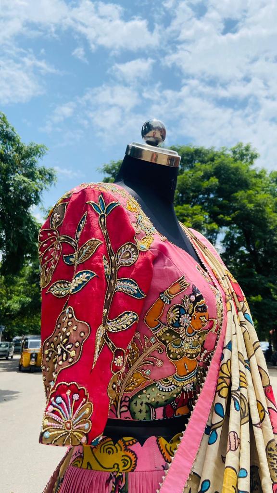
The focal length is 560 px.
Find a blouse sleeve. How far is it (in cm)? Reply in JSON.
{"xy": [86, 311], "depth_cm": 80.0}
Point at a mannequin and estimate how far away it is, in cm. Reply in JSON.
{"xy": [165, 223], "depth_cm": 108.8}
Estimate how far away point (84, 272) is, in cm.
81.9
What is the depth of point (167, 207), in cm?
114.0
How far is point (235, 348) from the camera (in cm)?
97.0
